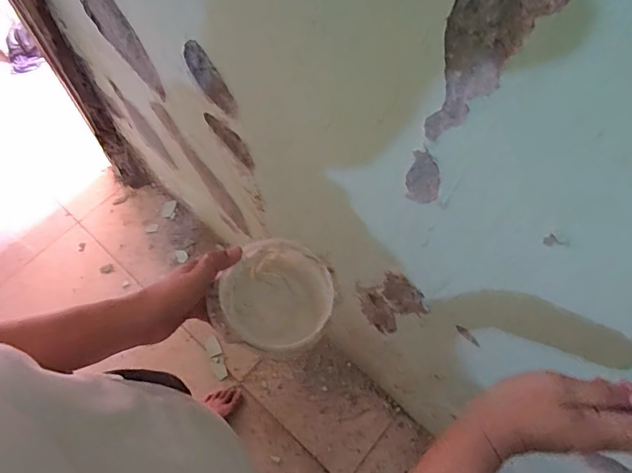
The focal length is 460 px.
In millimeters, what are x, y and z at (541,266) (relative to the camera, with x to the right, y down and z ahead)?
(214, 28, 446)

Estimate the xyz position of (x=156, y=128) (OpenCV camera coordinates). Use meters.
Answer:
(-0.437, -0.295, 1.225)

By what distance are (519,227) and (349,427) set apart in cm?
103.0

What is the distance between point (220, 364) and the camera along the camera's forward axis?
138.0 cm

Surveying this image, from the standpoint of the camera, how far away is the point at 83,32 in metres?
1.03

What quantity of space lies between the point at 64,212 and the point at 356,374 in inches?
44.28

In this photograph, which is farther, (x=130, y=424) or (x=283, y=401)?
(x=283, y=401)

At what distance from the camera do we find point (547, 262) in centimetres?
43.6

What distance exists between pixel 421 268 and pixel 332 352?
2.651 feet

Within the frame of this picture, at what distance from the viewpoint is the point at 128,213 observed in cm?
154.1

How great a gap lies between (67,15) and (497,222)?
3.395ft

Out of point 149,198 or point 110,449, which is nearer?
point 110,449

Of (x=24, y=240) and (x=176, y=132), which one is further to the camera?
(x=24, y=240)

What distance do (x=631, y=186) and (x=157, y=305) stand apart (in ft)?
1.36

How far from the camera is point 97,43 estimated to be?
1050 mm

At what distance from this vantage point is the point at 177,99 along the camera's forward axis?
3.018 feet

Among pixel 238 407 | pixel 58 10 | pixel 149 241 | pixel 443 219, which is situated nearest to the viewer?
pixel 443 219

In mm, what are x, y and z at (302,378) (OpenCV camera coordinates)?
(-42, 417, 1366)

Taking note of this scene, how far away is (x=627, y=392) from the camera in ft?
1.21

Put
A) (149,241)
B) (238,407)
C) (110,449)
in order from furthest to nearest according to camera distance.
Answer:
1. (149,241)
2. (238,407)
3. (110,449)

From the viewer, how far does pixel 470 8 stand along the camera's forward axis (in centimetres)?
31.3

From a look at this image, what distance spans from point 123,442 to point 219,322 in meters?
0.14

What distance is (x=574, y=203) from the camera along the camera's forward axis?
36.5 centimetres
